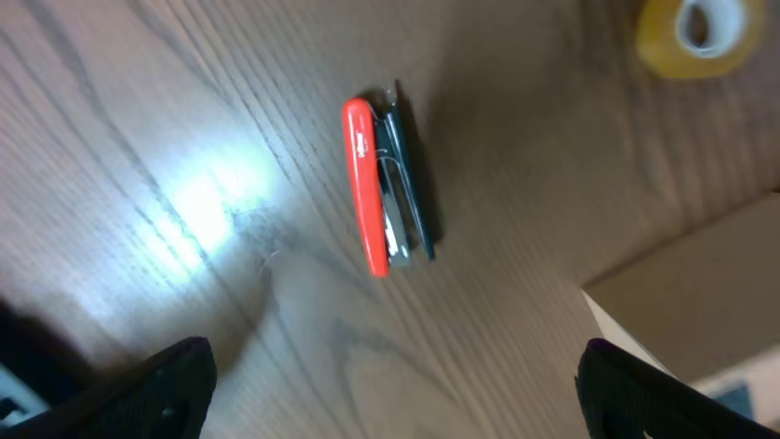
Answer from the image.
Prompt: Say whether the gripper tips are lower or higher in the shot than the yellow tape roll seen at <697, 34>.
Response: The gripper tips are lower in the shot.

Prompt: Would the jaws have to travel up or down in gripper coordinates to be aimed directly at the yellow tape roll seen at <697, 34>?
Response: Go up.

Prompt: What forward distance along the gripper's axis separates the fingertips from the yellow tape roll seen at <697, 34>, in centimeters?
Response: I'd say 17.6 cm.

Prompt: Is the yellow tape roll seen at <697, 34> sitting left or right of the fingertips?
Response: Should be right.

